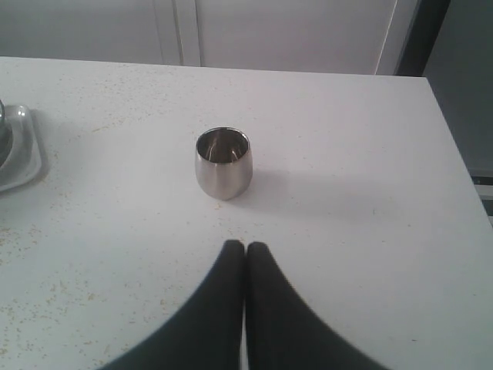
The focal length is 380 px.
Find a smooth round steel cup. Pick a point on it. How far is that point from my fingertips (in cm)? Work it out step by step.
Where the fingertips would meet: at (243, 270), depth ≈ 12.0 cm
Smooth round steel cup: at (223, 152), depth ≈ 50.1 cm
Forward = object depth - fingertip depth = 50.1 - 12.0 = 38.1 cm
Right of the fingertips ≈ -2.8 cm
Down from the fingertips ≈ -5.5 cm
Total distance = √(forward² + right² + down²) = √(38.1² + (-2.8)² + (-5.5)²) = 38.6 cm
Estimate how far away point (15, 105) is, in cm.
64.0
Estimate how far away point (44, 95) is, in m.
0.669
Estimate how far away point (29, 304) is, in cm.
40.6
